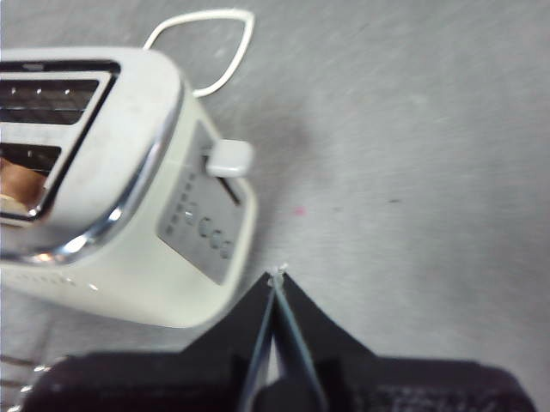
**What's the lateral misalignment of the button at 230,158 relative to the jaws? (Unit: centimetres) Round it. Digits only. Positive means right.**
-3

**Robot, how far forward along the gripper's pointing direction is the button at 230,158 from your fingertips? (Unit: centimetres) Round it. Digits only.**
14

